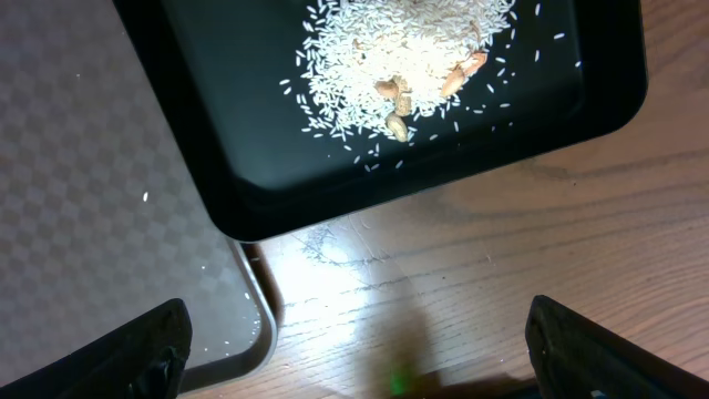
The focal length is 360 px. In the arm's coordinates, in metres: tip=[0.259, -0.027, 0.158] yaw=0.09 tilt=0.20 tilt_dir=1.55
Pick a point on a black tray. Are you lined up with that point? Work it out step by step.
Black tray: pixel (279, 181)
Spot straight below the gripper: (347, 199)
Offset right in the picture: about -0.048 m
Offset up in the picture: about 0.008 m
Picture right, in the arm's axes = (cos(yaw), sin(yaw)) = (cos(0.09), sin(0.09)) = (0.996, 0.090)
Picture up, in the arm's axes = (-sin(yaw), cos(yaw)) = (-0.090, 0.996)
Move = offset right * picture right + offset up * picture up = -0.048 * (0.996, 0.090) + 0.008 * (-0.090, 0.996) = (-0.049, 0.004) m
Goal = tip + move = (0.259, -0.027) + (-0.049, 0.004) = (0.210, -0.023) m
Distance to move = sqrt((-0.049)^2 + 0.004^2) = 0.049 m
Lined up (within 0.02 m)? 0.049 >= 0.02, so no
